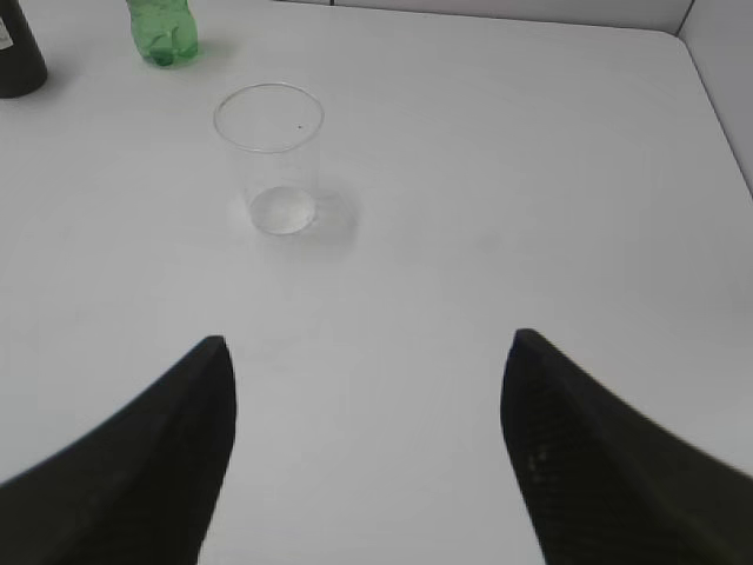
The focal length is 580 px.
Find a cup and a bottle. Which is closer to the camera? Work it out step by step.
Cup: pixel (267, 124), depth: about 43.6 cm
Bottle: pixel (162, 24), depth: about 54.3 cm
Depths: 43.6 < 54.3
Closer: cup
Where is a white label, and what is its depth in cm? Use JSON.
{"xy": [6, 41], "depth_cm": 49.8}
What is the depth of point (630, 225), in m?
0.46
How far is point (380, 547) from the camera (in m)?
0.31
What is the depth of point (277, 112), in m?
0.43
